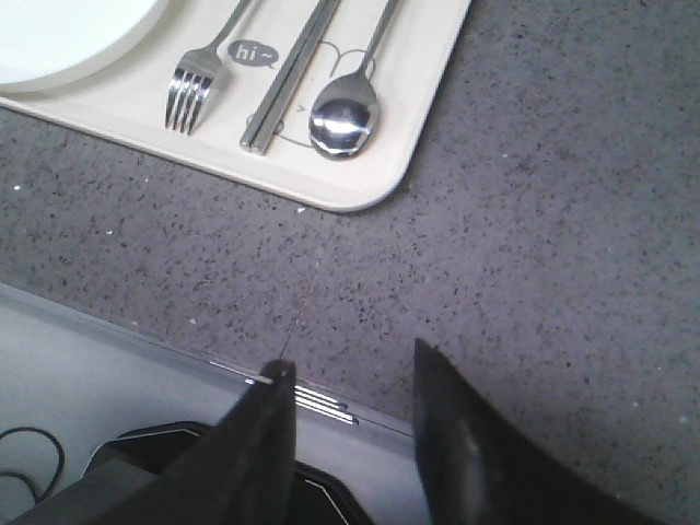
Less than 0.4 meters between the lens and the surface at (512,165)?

Yes

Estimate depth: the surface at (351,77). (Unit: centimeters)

30.0

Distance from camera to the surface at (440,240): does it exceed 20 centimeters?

Yes

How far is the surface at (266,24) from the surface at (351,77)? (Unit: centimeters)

7.3

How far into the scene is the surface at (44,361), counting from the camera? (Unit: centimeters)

117.3

